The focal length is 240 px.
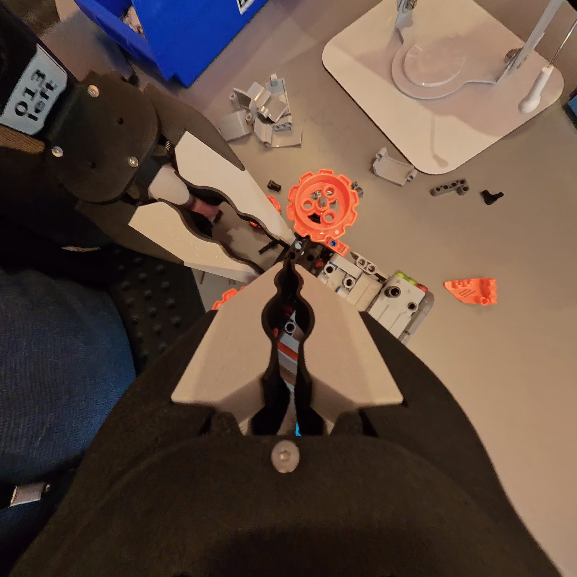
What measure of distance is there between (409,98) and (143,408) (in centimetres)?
36.8

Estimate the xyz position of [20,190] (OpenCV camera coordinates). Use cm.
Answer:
(-23.5, -8.6, 21.3)

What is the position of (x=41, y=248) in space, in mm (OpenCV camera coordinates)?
(-229, -37, 226)

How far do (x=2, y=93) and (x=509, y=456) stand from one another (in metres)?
0.403

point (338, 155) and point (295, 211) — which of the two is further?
point (338, 155)

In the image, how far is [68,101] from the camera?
0.138m

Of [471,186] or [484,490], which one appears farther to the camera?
[471,186]

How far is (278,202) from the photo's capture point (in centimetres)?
28.0

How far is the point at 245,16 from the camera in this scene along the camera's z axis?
0.325m

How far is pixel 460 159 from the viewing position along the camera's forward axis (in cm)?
25.4

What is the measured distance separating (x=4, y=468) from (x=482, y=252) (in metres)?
0.394

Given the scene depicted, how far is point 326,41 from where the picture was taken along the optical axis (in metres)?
0.308

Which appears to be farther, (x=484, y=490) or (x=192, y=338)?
(x=192, y=338)

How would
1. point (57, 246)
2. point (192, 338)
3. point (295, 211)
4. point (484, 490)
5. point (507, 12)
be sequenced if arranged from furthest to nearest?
1. point (507, 12)
2. point (57, 246)
3. point (295, 211)
4. point (192, 338)
5. point (484, 490)

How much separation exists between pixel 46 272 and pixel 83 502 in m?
0.266

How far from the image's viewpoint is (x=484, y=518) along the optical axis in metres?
0.042

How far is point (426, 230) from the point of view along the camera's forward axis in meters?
0.253

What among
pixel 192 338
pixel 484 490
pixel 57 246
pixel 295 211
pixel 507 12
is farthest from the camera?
pixel 507 12

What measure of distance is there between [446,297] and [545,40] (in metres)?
0.299

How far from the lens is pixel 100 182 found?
0.144 meters

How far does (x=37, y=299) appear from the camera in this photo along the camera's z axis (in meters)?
0.195

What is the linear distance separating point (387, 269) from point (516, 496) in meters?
0.221

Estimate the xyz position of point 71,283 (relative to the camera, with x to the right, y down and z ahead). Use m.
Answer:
(-0.216, -0.005, 0.242)
